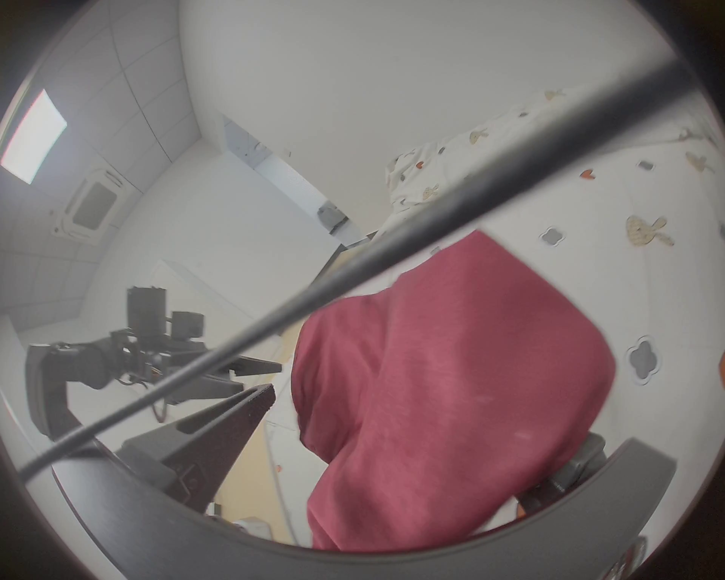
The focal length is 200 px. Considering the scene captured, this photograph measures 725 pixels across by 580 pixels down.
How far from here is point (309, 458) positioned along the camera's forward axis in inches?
10.45

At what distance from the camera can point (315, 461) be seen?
0.25m
